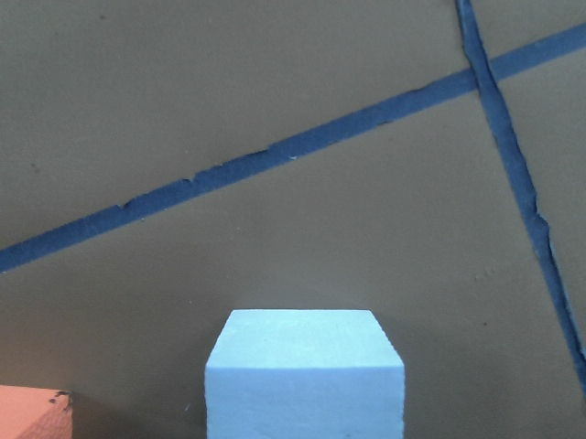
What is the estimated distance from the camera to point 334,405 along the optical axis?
131 millimetres

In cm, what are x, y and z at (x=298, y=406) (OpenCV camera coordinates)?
(0.1, 5.7, 13.1)

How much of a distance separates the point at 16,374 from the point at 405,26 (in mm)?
231

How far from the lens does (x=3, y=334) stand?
7.51 inches

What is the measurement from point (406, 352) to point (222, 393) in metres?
0.09

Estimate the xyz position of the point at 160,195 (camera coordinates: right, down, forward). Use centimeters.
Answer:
(-5.8, -1.2, 18.6)

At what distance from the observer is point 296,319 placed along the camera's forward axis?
174 millimetres

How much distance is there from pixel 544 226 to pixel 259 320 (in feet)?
0.43

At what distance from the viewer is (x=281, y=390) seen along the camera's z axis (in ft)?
0.43

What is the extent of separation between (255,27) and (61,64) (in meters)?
0.09

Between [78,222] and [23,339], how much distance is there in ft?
0.20

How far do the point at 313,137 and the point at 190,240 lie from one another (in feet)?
0.23

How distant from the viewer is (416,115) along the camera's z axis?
0.18 metres

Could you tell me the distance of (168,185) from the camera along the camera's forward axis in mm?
186

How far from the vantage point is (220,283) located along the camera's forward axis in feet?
0.62

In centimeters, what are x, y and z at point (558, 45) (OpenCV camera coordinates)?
(11.3, -7.6, 18.1)

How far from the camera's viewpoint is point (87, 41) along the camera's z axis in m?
0.18

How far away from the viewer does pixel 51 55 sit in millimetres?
182
